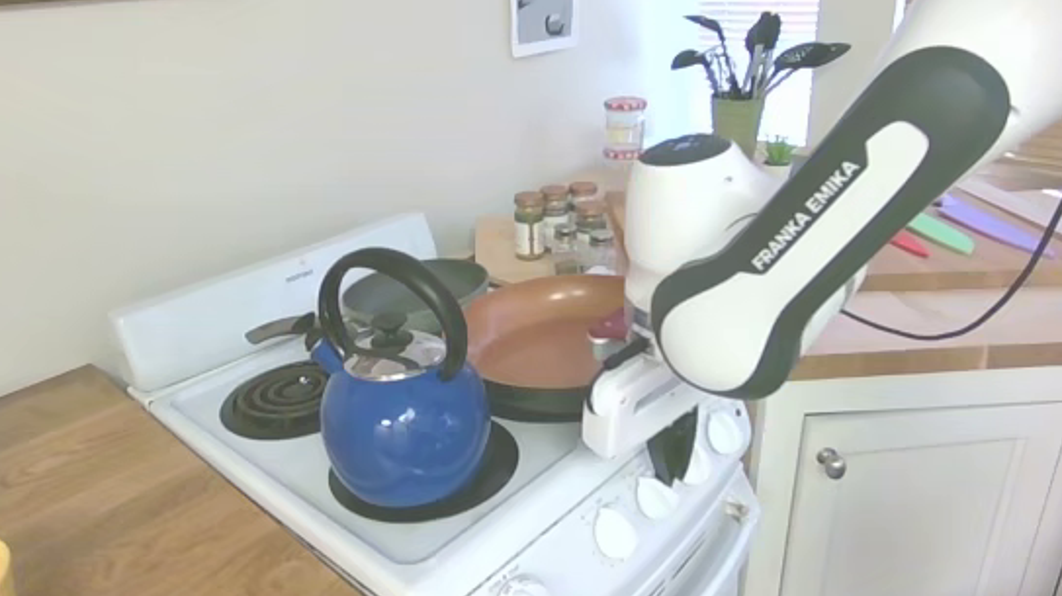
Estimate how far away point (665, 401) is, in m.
0.66
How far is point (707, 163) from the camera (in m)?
0.55
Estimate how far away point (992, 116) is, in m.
0.36
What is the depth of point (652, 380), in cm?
63.5
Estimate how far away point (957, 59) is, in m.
0.36
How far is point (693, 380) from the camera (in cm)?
50.0
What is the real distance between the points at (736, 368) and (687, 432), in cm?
26.3
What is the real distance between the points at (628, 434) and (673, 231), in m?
0.18
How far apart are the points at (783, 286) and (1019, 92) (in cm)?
14.5
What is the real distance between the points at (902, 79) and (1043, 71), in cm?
5.7
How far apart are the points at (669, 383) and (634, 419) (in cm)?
4.7
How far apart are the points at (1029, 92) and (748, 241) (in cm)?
14.8
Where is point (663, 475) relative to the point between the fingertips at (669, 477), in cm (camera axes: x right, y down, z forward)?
-0.8, -0.4, -0.9
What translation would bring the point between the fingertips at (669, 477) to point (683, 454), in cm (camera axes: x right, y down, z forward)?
0.6, -2.9, -2.5
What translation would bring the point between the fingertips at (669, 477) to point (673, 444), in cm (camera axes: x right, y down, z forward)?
-0.8, -4.2, -4.3
